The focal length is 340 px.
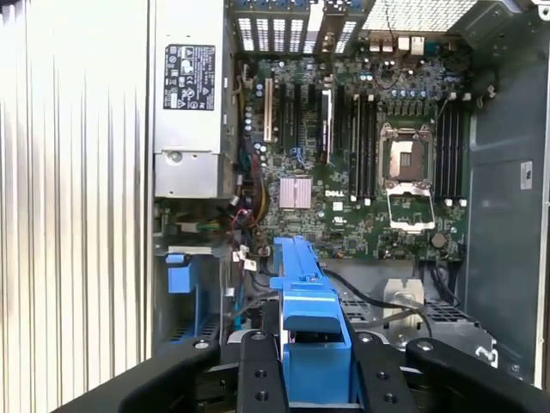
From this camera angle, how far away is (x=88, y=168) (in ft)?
1.699

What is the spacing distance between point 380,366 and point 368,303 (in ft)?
1.335

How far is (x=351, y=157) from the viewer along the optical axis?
0.484 m

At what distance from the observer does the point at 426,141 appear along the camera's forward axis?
486 mm

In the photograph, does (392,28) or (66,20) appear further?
(66,20)

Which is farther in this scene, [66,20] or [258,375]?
[66,20]

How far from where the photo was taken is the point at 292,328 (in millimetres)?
116

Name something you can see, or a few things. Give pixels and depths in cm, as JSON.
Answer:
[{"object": "motherboard", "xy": [369, 172], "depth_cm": 48.7}, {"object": "blue bracket", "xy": [305, 301], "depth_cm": 12.1}]

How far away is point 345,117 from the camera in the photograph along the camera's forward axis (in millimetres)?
486

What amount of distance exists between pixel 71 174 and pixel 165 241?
26.9 cm

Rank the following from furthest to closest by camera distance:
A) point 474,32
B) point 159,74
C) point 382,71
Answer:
point 382,71 → point 474,32 → point 159,74

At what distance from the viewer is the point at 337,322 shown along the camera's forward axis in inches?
4.53

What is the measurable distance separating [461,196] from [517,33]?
20.8cm

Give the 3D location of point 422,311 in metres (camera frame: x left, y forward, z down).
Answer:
(-0.177, 0.405, 0.120)

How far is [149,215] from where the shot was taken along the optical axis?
33.9 cm

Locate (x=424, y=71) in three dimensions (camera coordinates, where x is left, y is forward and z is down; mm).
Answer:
(-215, 483, -199)

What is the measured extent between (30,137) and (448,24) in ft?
2.004

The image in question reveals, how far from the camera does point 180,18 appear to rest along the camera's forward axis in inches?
13.26
